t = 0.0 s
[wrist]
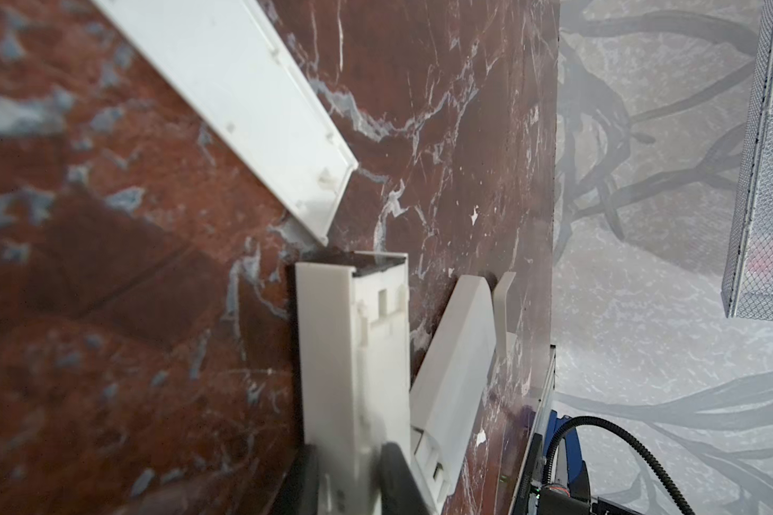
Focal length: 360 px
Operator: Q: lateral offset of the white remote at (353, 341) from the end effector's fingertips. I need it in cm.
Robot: Right by 0.2 centimetres.
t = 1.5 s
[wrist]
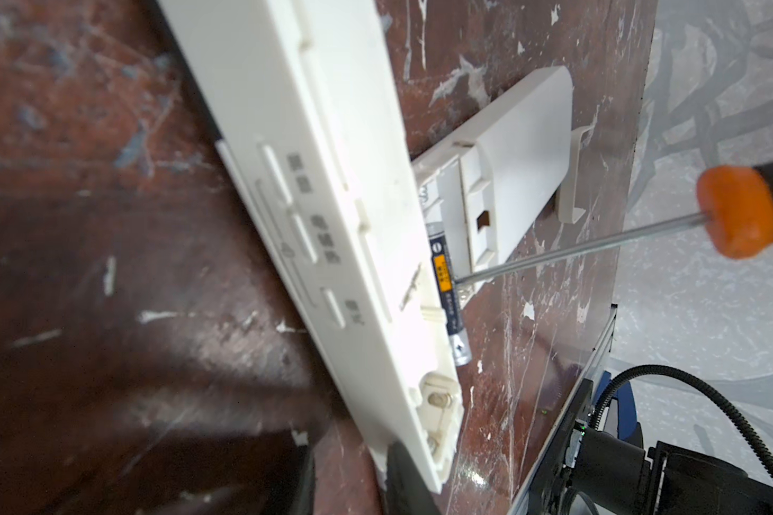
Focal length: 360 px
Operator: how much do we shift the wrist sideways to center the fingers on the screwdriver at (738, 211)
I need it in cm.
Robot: Right by 8.6 centimetres.
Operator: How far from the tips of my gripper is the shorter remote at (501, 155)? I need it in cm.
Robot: 10.4 centimetres.
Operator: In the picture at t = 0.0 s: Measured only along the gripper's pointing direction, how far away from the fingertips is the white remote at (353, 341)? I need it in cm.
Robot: 0.6 centimetres.
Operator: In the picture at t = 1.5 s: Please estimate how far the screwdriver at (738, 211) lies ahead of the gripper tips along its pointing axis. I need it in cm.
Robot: 1.2 centimetres.
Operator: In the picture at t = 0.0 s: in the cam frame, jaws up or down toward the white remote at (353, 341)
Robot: Up.
